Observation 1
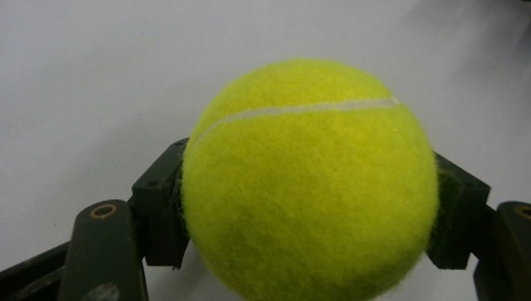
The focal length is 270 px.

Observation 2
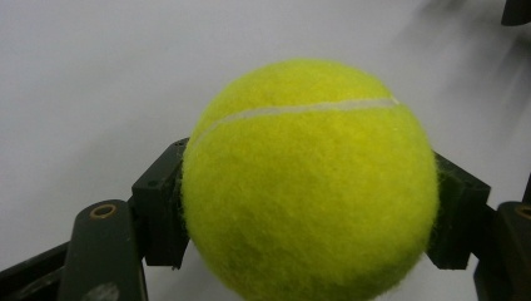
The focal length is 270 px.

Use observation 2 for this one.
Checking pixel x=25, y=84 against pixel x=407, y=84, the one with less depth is pixel x=25, y=84.
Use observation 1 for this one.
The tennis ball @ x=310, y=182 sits 46mm from the camera.
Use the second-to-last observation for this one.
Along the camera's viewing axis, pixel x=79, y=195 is 121mm out.
